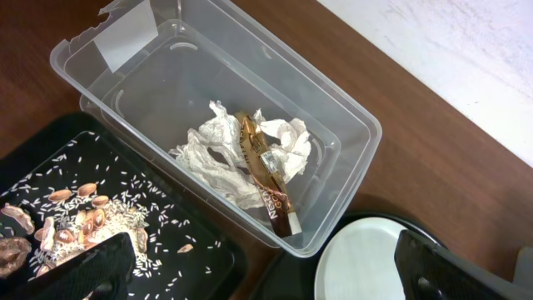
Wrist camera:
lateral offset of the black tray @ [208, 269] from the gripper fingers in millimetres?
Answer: Left by 70 mm
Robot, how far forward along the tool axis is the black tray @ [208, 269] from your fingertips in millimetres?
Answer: About 158 mm
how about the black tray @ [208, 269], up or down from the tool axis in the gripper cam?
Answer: Down
